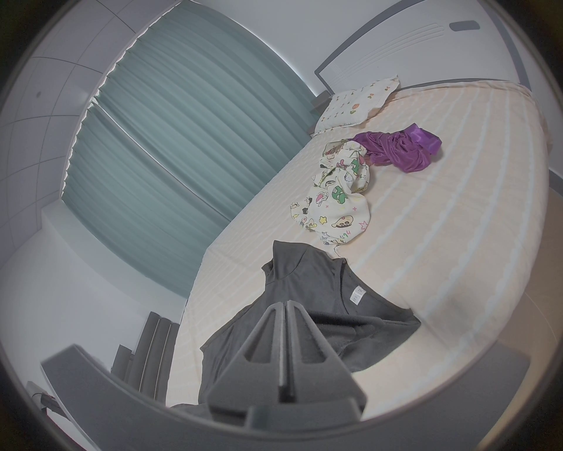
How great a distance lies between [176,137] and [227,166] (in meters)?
0.636

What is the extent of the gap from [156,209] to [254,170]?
1.324 m

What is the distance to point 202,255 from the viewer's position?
1985 mm

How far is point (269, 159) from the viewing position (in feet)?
5.199

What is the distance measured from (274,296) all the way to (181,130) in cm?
174.5

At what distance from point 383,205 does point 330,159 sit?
0.207 m

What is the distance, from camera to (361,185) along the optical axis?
0.362 m

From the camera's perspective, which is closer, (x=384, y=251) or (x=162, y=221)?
(x=384, y=251)

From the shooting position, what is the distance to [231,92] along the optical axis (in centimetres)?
117.4

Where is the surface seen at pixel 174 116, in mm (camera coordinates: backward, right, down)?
(-1133, -1086, -1107)

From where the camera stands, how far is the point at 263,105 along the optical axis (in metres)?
1.319

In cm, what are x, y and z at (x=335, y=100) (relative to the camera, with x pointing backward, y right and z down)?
(-102.3, 45.5, -105.4)

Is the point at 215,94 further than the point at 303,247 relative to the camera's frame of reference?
Yes

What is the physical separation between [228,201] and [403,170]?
1.659m

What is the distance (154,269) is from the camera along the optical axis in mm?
1930

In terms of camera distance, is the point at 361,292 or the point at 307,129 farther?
the point at 307,129

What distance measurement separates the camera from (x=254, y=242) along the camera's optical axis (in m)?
0.725

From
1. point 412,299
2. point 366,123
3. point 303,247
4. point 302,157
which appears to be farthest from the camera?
point 302,157

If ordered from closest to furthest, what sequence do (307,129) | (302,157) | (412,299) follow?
(412,299), (302,157), (307,129)

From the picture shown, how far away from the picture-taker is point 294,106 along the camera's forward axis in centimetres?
139.9

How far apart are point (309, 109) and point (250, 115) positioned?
0.658m

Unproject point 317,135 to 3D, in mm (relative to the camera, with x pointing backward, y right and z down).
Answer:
(-1177, 311, -769)

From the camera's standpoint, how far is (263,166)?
5.256 feet
